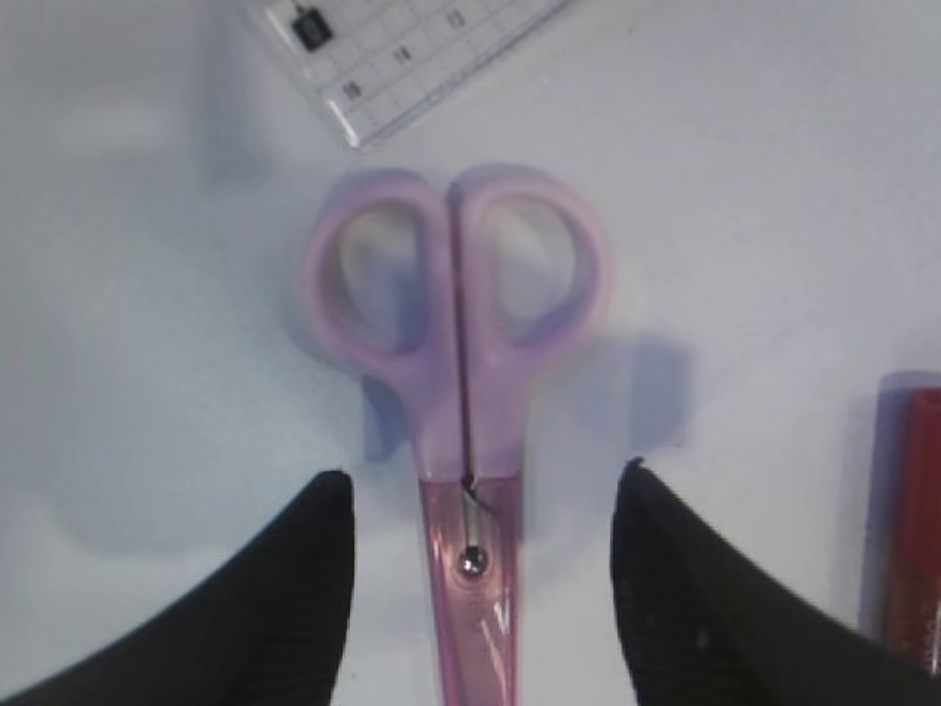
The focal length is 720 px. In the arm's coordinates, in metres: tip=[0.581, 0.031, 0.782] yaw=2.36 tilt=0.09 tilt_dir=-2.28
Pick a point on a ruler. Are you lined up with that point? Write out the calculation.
Ruler: pixel (405, 50)
Where the gripper would land: (484, 482)
Error right in the picture ≈ -0.013 m
Error up in the picture ≈ 0.074 m
Picture right, in the arm's axes = (cos(yaw), sin(yaw)) = (cos(2.36), sin(2.36)) = (-0.710, 0.704)
Picture up, in the arm's axes = (-sin(yaw), cos(yaw)) = (-0.704, -0.710)
Move = error right · picture right + error up · picture up = -0.013 · (-0.710, 0.704) + 0.074 · (-0.704, -0.710) = (-0.043, -0.062) m
New position = tip + move = (0.581, 0.031) + (-0.043, -0.062) = (0.538, -0.031) m
Distance to move = √((-0.043)² + (-0.062)²) = 0.075 m
Lined up (within 0.02 m)? 0.075 ≥ 0.02, so no
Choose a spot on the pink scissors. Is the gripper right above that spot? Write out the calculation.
Pink scissors: pixel (458, 340)
Where the gripper would land: (484, 482)
Error right in the picture ≈ -0.004 m
Error up in the picture ≈ 0.027 m
Picture right, in the arm's axes = (cos(yaw), sin(yaw)) = (cos(2.36), sin(2.36)) = (-0.710, 0.704)
Picture up, in the arm's axes = (-sin(yaw), cos(yaw)) = (-0.704, -0.710)
Move = error right · picture right + error up · picture up = -0.004 · (-0.710, 0.704) + 0.027 · (-0.704, -0.710) = (-0.016, -0.022) m
New position = tip + move = (0.581, 0.031) + (-0.016, -0.022) = (0.565, 0.009) m
Distance to move = √((-0.016)² + (-0.022)²) = 0.027 m
Lined up (within 0.02 m)? 0.027 ≥ 0.02, so no
